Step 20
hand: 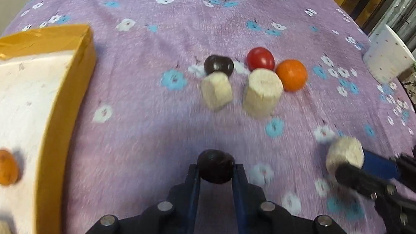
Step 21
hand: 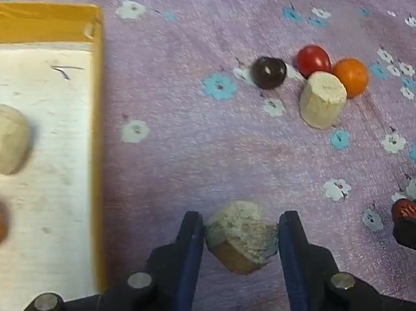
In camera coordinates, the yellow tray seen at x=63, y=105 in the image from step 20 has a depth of eleven centimetres.
